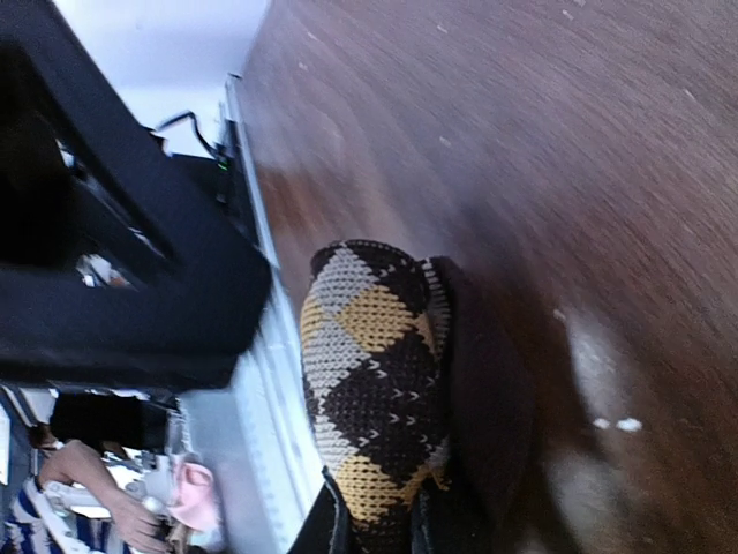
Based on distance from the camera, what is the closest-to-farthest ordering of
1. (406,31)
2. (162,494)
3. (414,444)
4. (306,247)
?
(414,444) < (406,31) < (306,247) < (162,494)

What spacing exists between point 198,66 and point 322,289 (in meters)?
0.492

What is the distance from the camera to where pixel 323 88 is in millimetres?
213

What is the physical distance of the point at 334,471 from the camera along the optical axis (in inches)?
2.89

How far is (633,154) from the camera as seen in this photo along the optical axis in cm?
7.5

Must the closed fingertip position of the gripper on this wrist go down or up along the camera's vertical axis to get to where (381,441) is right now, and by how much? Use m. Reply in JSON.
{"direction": "up", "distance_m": 0.022}

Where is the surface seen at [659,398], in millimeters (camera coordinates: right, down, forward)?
(62, 27, 67)

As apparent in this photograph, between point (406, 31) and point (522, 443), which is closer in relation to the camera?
point (522, 443)

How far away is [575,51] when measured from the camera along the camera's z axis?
8.6 cm

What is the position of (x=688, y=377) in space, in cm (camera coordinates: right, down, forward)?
(6.6, 2.2, 6.2)

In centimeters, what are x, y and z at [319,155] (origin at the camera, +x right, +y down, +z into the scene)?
(-3.0, -6.6, 20.9)

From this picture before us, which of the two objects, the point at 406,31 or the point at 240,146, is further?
the point at 240,146

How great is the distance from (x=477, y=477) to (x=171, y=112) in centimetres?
56.3

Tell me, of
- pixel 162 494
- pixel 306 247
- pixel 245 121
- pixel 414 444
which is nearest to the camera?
pixel 414 444

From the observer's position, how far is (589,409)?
8.1cm

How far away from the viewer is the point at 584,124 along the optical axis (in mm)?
86

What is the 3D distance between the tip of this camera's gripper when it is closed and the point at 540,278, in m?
0.068

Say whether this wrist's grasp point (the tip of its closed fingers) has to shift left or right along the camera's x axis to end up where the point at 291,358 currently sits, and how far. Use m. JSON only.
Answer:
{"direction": "left", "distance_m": 0.050}

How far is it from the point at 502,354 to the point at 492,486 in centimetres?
3.4

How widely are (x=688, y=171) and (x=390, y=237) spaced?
108mm

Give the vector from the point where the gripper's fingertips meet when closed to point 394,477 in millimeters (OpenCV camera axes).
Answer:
(2, -15, -22)

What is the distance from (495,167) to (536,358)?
5.6cm

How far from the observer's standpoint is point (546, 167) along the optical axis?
0.096 m

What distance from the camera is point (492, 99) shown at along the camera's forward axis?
0.364 ft

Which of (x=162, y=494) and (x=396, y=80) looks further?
(x=162, y=494)

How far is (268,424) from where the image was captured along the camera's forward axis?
0.246 m

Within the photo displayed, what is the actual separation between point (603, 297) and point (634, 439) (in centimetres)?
3.4
